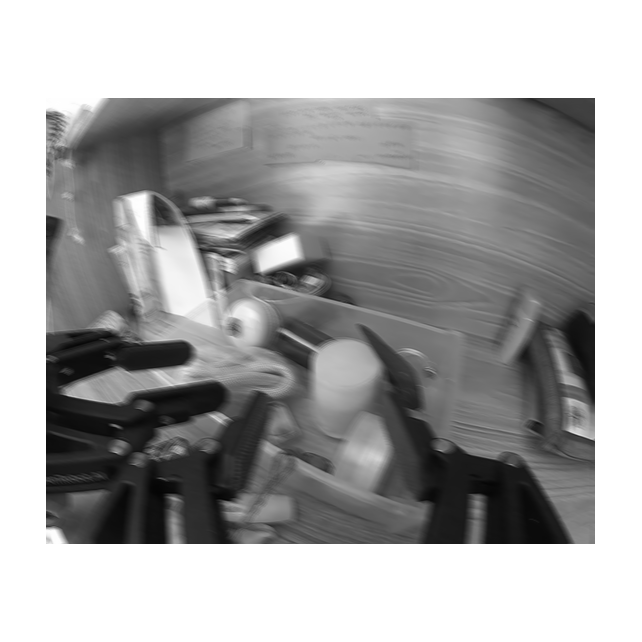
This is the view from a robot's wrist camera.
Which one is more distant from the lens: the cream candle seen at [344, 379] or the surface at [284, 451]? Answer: cream candle seen at [344, 379]
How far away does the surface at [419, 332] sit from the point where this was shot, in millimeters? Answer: 216
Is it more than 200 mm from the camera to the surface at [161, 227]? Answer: Yes.
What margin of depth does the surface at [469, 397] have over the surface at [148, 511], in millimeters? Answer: 188
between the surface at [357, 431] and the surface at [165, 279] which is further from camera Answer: surface at [165, 279]
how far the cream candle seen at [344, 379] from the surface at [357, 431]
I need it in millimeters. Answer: 42
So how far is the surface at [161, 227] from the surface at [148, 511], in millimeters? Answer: 357
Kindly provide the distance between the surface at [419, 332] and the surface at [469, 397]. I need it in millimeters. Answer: 105
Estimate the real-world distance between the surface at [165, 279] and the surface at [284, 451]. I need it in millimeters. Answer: 354
